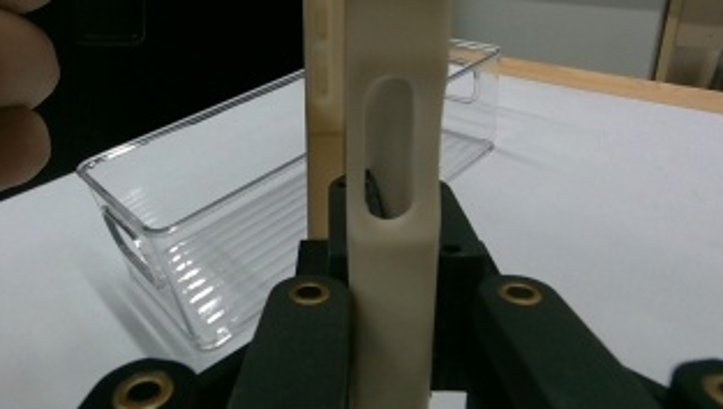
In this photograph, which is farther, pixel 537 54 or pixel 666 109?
pixel 537 54

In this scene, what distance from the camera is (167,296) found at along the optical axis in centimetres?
24.5

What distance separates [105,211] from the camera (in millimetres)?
250

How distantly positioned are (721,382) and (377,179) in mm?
47

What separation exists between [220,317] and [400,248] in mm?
209

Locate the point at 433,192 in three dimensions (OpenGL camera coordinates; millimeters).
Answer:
(9, 2, -67)

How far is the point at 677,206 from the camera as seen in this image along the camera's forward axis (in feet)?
0.96

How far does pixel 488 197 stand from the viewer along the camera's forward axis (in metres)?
0.32

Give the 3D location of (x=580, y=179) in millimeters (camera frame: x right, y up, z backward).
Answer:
(141, 17, -327)

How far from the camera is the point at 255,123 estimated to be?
457mm

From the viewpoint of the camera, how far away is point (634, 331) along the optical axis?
0.744ft

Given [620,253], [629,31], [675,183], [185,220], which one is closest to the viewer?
[185,220]

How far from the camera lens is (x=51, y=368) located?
0.25 metres

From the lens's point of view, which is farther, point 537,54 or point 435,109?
point 537,54

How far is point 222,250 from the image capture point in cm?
29.8

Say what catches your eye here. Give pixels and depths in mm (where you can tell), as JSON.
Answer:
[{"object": "case", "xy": [398, 56], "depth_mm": 60}, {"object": "clear bin", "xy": [236, 209]}]

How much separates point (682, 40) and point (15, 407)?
1555 millimetres
